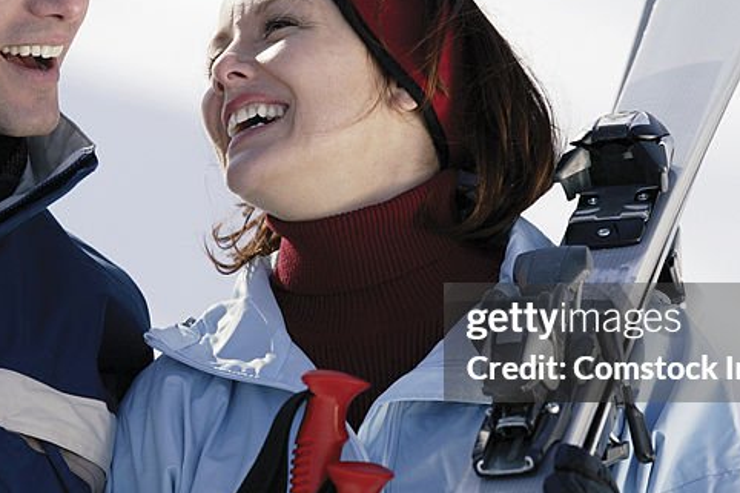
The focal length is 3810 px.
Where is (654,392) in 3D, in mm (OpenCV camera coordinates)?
(403, 206, 5413)

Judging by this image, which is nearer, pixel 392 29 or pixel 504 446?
pixel 504 446

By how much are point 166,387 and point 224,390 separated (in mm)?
93

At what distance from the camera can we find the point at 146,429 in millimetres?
5825

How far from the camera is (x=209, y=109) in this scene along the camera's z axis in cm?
623

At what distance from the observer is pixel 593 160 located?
5.35 metres

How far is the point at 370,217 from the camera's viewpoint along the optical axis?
601cm

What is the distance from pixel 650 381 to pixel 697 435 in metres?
0.10

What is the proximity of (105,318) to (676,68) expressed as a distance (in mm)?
1018

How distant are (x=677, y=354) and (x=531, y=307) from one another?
0.66 meters

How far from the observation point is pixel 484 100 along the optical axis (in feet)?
20.8

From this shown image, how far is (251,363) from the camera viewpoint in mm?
5787

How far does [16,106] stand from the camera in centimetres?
610

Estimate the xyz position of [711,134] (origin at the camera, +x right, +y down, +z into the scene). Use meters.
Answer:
(0.51, -0.17, 5.65)

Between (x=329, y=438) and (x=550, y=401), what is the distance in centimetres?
56

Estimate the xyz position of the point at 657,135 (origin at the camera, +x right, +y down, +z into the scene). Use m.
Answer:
(0.40, -0.15, 5.34)

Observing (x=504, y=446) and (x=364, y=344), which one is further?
(x=364, y=344)

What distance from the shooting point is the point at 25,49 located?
6238 mm

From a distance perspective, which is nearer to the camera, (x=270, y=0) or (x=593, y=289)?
(x=593, y=289)

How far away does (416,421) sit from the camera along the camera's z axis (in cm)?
552

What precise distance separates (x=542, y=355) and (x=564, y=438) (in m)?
0.11
